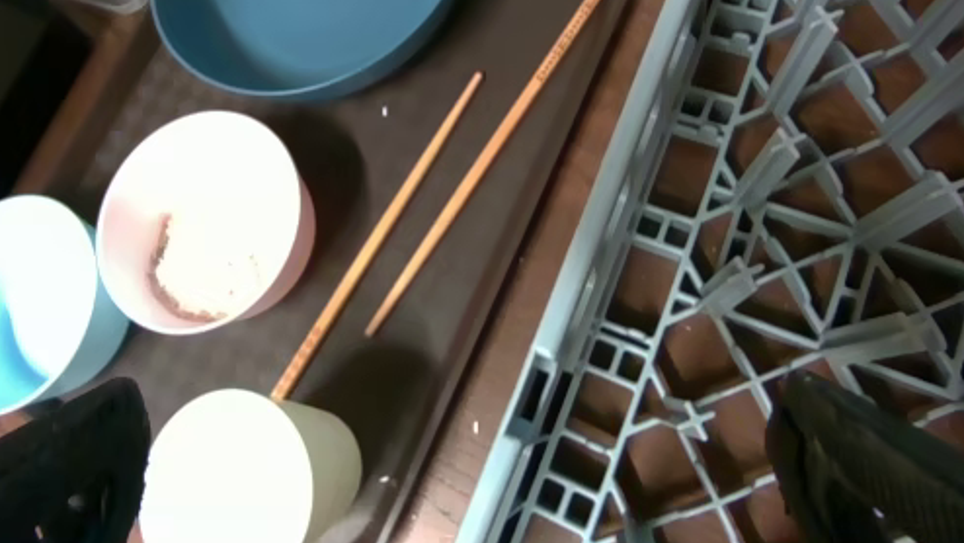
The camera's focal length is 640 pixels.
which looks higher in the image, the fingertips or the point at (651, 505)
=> The fingertips are higher in the image.
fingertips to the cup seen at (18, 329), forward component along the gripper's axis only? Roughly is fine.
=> Close to 241 millimeters.
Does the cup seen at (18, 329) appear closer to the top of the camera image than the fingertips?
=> Yes.
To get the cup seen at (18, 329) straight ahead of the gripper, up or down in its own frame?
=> To aim directly at the cup seen at (18, 329), the end effector must shift, in its own frame, down.
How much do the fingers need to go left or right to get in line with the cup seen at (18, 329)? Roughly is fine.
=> Roughly 264 millimeters to the left for the cup seen at (18, 329).
